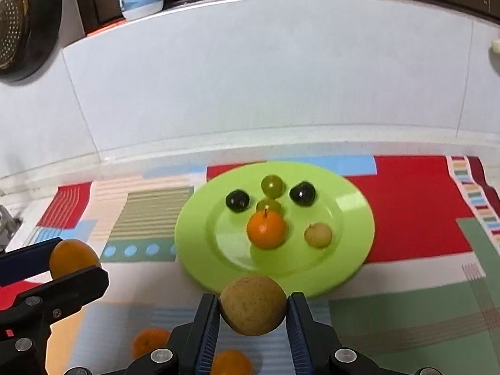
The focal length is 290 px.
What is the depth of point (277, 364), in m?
0.21
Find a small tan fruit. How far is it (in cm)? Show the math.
Pixel: (318, 234)
Edge pixels: (304, 236), (332, 236)
Size in the image = 332 - 304 = 28 px
Physical size: about 2.9 cm
Depth = focal length * physical size / size in the image = 290 * 2.9 / 28 = 30.0 cm
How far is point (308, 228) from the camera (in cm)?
28.7
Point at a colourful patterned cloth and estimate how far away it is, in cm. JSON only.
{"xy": [412, 191], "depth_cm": 33.8}
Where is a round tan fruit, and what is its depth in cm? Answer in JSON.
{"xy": [253, 303], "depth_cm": 10.8}
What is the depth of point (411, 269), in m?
0.26
